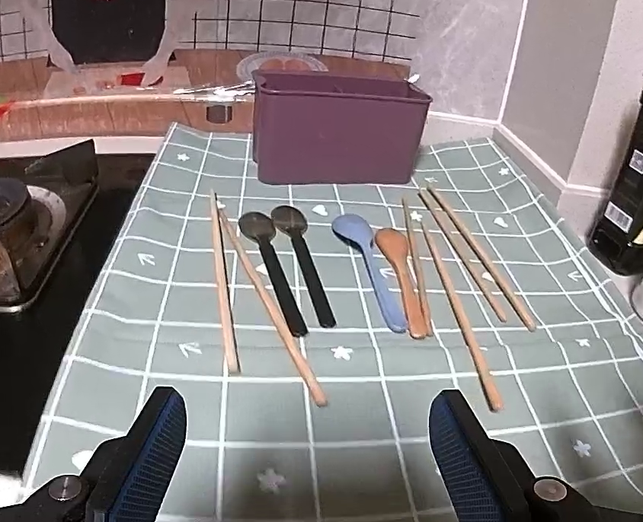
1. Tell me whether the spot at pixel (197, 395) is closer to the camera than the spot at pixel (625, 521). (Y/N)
N
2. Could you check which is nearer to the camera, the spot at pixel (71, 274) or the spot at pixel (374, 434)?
spot at pixel (374, 434)
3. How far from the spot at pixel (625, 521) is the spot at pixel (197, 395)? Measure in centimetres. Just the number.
25.4
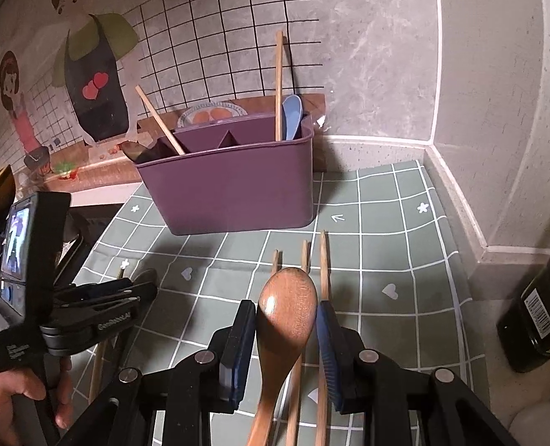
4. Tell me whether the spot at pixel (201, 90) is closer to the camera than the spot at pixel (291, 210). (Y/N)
N
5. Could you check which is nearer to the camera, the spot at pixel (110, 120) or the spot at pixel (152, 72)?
spot at pixel (152, 72)
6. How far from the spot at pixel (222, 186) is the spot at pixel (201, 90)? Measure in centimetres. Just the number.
17.8
